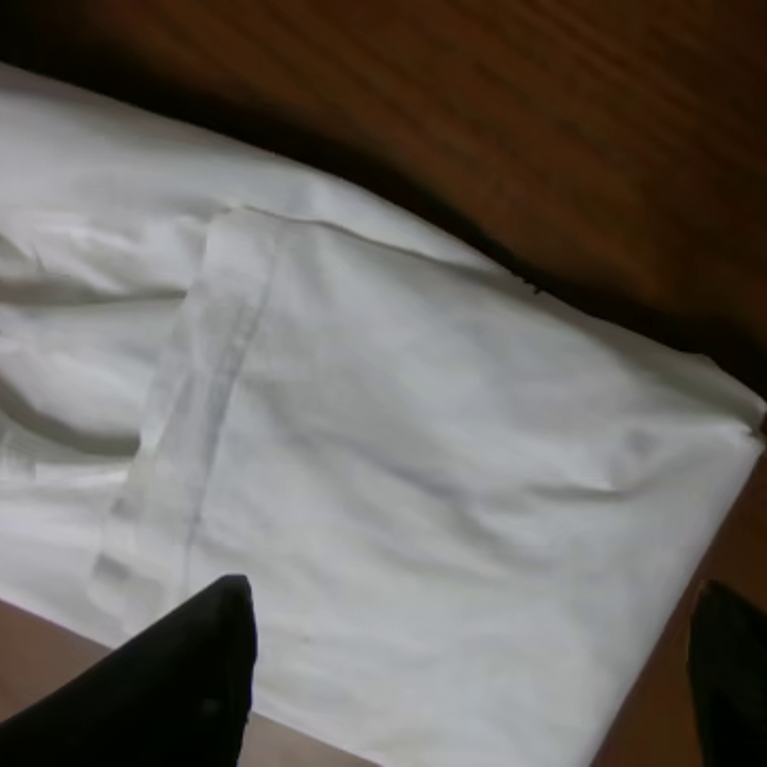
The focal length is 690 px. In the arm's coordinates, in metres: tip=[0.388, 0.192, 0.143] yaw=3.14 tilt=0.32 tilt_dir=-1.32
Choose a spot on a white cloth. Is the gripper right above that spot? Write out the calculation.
White cloth: pixel (111, 288)
Where the gripper would land: (510, 428)
Gap right in the picture: about -0.146 m
Gap up in the picture: about 0.049 m
Picture right, in the arm's axes = (cos(yaw), sin(yaw)) = (cos(3.14), sin(3.14)) = (-1.000, 0.002)
Picture up, in the arm's axes = (-sin(yaw), cos(yaw)) = (-0.002, -1.000)
Move = gap right * picture right + gap up * picture up = -0.146 * (-1.000, 0.002) + 0.049 * (-0.002, -1.000) = (0.146, -0.049) m
Goal = tip + move = (0.388, 0.192) + (0.146, -0.049) = (0.534, 0.143) m
Distance to move = sqrt(0.146^2 + (-0.049)^2) = 0.154 m
Lined up (within 0.02 m)? 0.154 >= 0.02, so no
